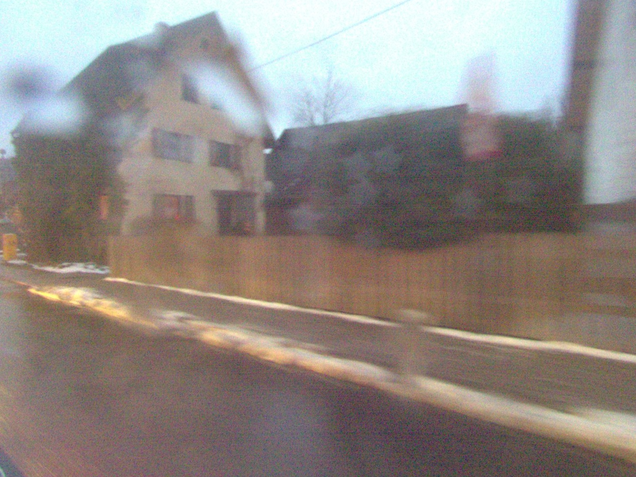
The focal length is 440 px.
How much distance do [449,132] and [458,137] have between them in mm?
136

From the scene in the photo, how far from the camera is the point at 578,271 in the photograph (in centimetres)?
457

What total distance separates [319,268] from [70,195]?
14845 millimetres

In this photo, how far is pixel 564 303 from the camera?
15.3 feet

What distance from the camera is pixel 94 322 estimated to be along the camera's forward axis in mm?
17456

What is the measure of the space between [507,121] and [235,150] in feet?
58.3

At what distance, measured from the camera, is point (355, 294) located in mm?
6958

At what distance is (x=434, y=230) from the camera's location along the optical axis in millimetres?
5593

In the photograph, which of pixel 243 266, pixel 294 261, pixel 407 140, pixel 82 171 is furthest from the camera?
pixel 82 171

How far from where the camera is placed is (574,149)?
5.86 m

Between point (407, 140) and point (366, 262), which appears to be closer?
point (407, 140)

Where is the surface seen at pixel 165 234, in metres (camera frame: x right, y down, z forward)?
(-4.11, -0.10, 12.12)

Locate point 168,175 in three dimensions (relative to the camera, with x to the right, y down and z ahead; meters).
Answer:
(-6.27, -2.59, 18.68)

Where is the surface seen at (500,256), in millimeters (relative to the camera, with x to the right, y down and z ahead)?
(2227, 217, 5262)

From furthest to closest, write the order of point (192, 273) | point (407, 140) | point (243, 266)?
point (192, 273) → point (243, 266) → point (407, 140)

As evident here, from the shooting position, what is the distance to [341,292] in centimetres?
697

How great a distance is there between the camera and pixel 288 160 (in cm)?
2894

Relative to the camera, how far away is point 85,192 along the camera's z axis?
17600mm

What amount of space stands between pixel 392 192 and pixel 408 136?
0.78m

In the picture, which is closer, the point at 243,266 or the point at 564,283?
the point at 564,283

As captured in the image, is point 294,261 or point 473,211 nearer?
point 473,211

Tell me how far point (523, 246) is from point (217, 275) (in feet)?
20.3

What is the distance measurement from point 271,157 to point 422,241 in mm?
25377
